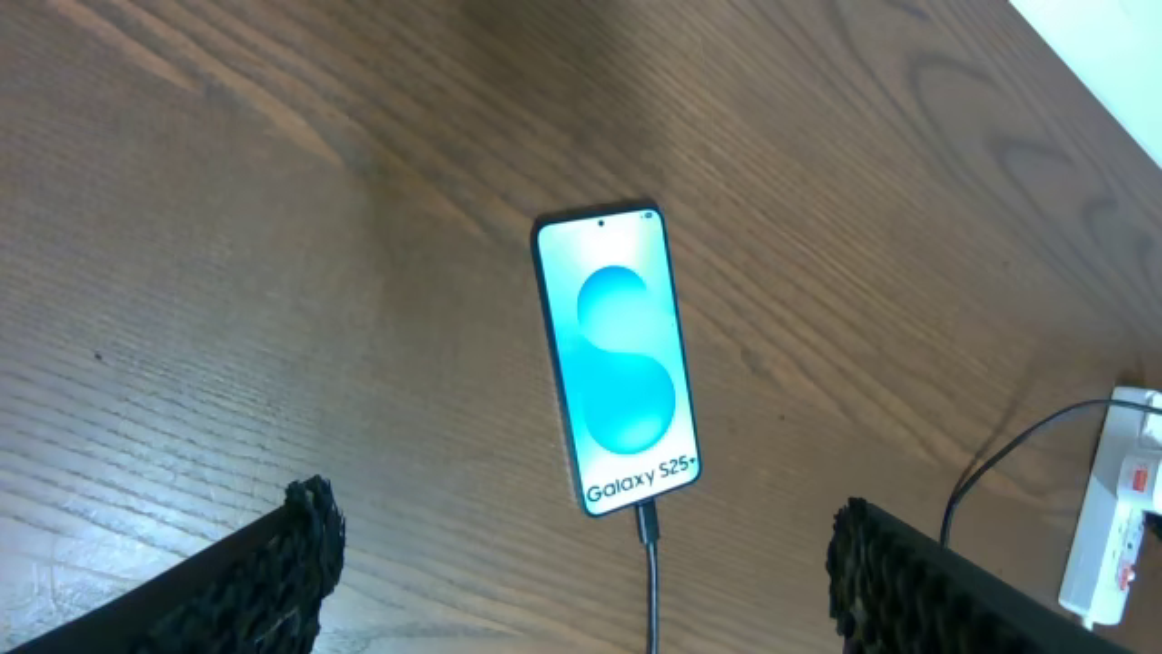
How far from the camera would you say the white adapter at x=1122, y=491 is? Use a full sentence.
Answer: The range from the camera to the white adapter at x=1122, y=491 is 19.4 inches.
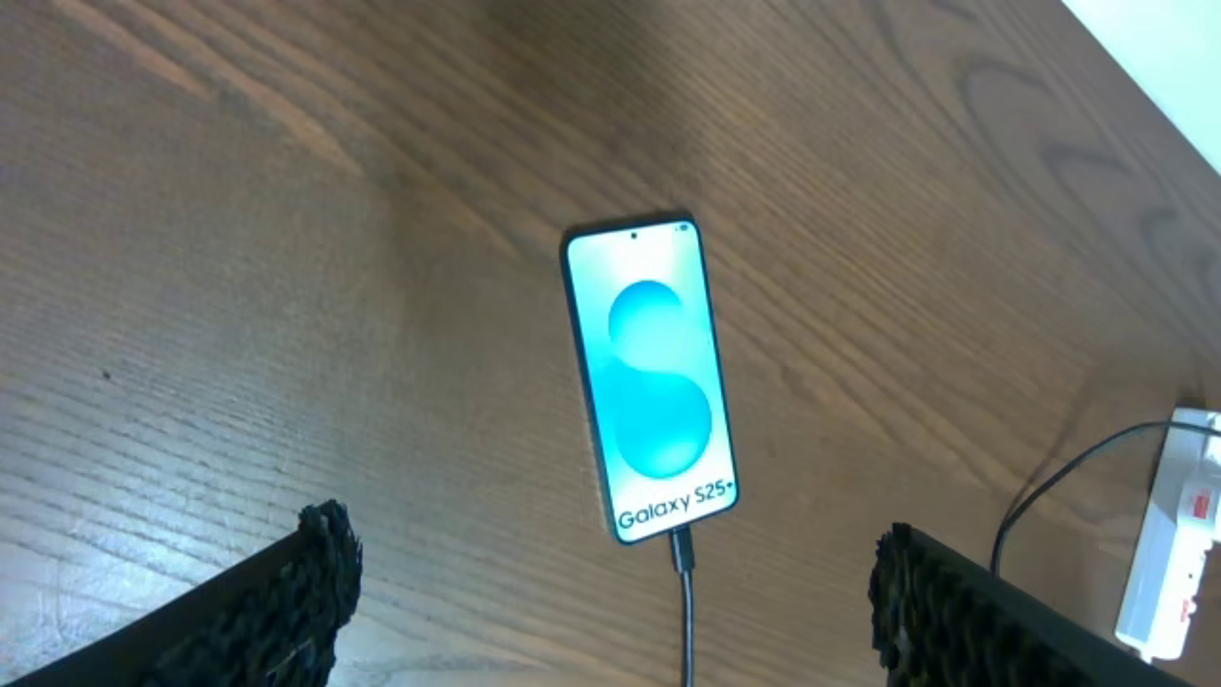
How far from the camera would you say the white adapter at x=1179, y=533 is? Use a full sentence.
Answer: The range from the camera to the white adapter at x=1179, y=533 is 19.6 inches.
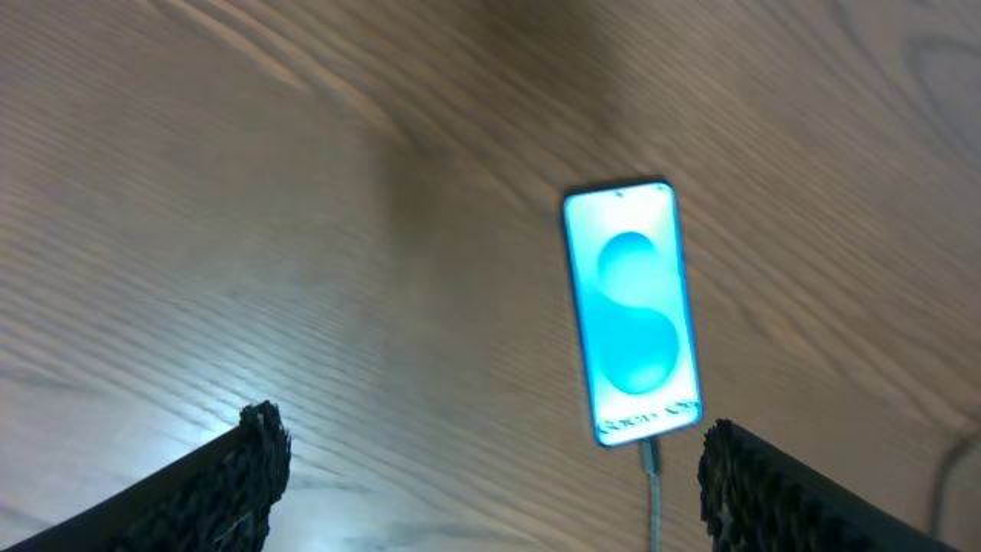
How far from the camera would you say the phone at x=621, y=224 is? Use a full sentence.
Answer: The range from the camera to the phone at x=621, y=224 is 11.8 inches.
